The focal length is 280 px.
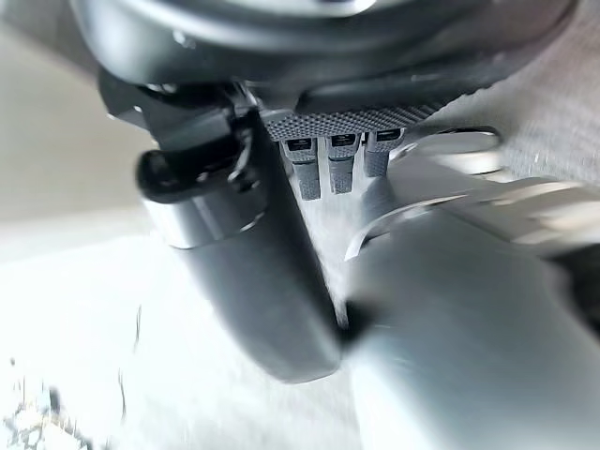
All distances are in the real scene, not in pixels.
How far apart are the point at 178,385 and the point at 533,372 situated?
1.187 metres

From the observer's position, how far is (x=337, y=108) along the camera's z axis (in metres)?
0.064

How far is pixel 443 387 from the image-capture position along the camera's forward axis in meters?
0.080

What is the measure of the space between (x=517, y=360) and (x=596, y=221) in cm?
6.0

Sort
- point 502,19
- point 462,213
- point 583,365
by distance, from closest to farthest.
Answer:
point 502,19
point 583,365
point 462,213

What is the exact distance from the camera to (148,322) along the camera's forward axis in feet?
3.295

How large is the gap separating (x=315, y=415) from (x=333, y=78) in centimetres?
95.2

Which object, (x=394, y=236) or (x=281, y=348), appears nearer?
(x=281, y=348)

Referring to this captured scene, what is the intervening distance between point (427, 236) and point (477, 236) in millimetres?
20

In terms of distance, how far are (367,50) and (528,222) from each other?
98mm

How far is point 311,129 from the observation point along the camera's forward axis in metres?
0.075

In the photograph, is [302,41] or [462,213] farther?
[462,213]

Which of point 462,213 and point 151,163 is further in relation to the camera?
point 462,213

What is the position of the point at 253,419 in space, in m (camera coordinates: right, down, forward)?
(-0.148, 0.602, 0.922)

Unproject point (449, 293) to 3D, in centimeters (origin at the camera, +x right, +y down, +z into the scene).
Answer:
(5.2, 2.0, 9.8)

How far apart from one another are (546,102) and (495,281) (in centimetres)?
54.6

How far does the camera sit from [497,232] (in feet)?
0.343

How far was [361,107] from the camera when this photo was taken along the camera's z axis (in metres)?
0.065

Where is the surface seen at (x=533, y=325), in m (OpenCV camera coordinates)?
(0.069, 0.027, 0.082)

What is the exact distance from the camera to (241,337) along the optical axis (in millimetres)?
84

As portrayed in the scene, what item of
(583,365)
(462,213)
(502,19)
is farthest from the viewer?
(462,213)

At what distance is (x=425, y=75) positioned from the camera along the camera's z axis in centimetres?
5.4

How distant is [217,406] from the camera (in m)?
0.973
